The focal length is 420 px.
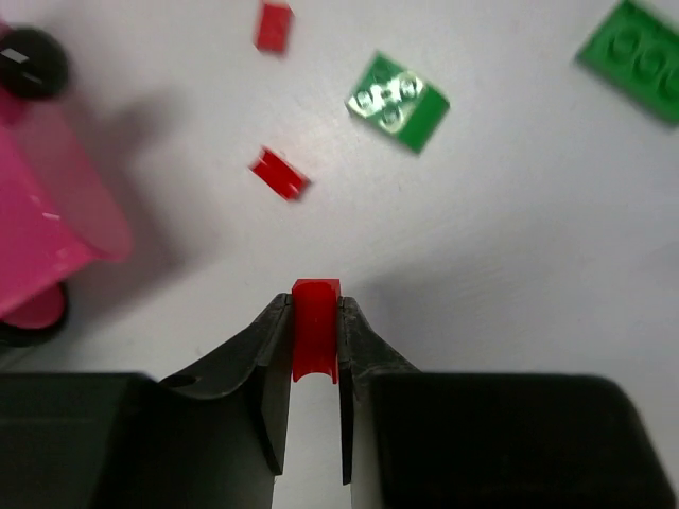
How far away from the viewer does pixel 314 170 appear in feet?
0.81

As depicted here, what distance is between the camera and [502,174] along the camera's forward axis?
9.12 inches

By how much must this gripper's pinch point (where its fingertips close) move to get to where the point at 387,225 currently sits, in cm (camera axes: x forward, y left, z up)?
(9.5, -3.8, 3.6)

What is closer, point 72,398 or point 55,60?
point 72,398

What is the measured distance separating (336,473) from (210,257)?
0.17 meters

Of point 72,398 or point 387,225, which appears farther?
point 387,225

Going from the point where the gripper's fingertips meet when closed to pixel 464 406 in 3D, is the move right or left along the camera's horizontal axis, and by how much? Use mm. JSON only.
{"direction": "right", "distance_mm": 16}

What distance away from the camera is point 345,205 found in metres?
0.25

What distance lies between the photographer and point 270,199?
0.25 metres

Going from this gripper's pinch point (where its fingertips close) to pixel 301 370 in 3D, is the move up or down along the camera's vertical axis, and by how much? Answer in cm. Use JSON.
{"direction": "down", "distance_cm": 2.3}

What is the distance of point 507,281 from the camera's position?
0.788ft

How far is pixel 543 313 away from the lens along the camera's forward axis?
0.24 meters

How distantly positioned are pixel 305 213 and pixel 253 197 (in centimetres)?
3.3

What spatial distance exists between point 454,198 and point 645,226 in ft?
0.34

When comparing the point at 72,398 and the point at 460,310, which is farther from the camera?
the point at 460,310

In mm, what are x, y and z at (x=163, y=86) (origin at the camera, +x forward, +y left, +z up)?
(250, 101, 104)

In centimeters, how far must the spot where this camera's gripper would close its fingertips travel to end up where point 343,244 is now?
10.4

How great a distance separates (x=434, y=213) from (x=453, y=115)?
0.182 feet

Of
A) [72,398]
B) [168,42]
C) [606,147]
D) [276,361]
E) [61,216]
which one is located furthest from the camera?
[168,42]

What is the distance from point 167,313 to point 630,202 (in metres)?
0.28

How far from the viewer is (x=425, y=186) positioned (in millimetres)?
238

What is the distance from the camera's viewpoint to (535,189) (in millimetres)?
230

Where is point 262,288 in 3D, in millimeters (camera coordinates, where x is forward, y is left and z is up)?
(261, 43, -19)

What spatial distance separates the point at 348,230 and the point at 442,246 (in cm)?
5.6

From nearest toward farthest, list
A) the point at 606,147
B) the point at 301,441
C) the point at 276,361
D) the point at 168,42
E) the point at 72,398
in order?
the point at 72,398 < the point at 276,361 < the point at 606,147 < the point at 168,42 < the point at 301,441

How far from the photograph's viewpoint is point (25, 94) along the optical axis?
0.17 metres

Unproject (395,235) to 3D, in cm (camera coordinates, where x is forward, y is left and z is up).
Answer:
(24.5, -3.7, 1.3)
